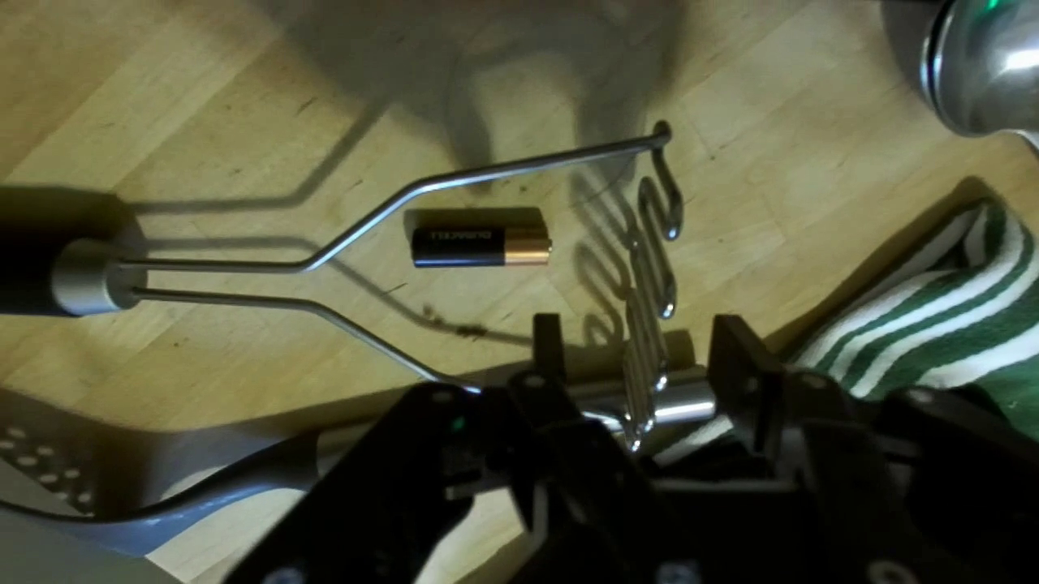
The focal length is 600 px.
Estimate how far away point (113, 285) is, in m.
0.189
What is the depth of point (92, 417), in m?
0.239
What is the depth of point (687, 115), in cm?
20.5
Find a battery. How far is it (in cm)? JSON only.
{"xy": [445, 246], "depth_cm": 20.6}
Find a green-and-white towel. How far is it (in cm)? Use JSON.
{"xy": [939, 329], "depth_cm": 22.5}
